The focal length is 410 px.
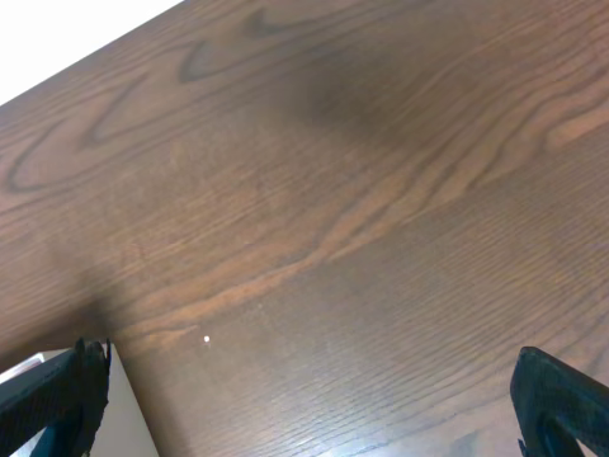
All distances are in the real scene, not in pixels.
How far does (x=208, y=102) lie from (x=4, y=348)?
338mm

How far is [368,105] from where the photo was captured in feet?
1.33

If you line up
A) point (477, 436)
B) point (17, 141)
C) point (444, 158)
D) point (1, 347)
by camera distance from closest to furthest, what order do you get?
point (477, 436)
point (444, 158)
point (1, 347)
point (17, 141)

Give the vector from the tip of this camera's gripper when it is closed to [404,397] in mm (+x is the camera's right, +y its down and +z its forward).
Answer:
(85, 110, 256)

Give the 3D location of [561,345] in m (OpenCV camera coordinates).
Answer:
(0.212, 0.097, 0.335)

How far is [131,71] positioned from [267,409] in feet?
1.28

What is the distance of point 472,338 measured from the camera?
0.35m

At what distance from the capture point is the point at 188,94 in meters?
0.45

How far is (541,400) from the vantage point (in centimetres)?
8.4

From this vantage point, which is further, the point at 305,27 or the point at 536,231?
the point at 305,27

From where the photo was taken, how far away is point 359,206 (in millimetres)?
389

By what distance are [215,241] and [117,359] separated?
5.89 inches

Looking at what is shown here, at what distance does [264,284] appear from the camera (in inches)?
15.46

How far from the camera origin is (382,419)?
1.151ft

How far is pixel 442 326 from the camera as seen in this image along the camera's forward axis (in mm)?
355

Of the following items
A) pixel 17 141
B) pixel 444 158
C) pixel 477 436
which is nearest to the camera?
pixel 477 436

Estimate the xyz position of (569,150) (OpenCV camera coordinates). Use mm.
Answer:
(237, -70, 363)

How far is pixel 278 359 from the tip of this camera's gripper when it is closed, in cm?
29.6

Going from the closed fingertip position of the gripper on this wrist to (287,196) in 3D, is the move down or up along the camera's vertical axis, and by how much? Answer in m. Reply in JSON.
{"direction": "up", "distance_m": 0.066}

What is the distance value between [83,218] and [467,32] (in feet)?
1.45

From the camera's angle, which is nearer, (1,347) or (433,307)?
(433,307)

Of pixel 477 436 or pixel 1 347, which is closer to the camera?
pixel 477 436

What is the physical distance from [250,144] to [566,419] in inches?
15.06

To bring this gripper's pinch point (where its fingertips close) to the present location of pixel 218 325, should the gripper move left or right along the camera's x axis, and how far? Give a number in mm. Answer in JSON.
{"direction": "left", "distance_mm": 82}

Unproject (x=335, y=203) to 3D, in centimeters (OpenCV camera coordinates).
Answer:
(3.0, -2.4, 39.4)

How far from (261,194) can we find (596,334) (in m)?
0.32

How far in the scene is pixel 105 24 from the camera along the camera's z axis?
0.46 m
